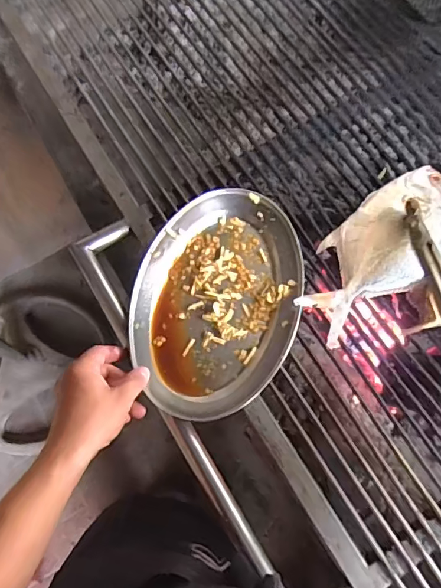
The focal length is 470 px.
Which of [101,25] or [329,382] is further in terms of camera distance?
[101,25]

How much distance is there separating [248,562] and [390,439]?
0.21 meters

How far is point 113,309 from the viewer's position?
582 mm

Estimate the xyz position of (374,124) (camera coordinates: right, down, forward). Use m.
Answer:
(0.226, -0.249, 0.700)

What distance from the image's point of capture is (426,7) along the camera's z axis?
0.77 meters

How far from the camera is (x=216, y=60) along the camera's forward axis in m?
0.73

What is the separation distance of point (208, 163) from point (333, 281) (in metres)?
0.24

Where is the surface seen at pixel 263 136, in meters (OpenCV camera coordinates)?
(0.062, -0.226, 0.682)

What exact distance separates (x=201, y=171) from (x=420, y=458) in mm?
455

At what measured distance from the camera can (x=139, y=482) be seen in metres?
1.32

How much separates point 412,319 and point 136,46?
577 mm

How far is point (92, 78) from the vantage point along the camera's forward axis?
70.7 centimetres

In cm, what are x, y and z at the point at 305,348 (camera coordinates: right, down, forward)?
(10.2, 6.5, 56.3)

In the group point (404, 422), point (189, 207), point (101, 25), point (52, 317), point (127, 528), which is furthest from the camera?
point (52, 317)

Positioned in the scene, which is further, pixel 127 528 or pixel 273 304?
pixel 127 528

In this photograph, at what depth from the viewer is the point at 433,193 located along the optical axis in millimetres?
611

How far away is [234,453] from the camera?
1.34 m

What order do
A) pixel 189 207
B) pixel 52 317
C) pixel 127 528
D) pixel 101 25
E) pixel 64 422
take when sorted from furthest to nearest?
pixel 52 317, pixel 101 25, pixel 127 528, pixel 189 207, pixel 64 422

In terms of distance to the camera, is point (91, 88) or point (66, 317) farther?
point (66, 317)

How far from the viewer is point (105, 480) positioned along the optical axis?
52.23 inches

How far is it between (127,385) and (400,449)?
315mm

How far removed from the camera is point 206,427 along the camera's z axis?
4.433ft

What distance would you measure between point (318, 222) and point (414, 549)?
40.1 cm
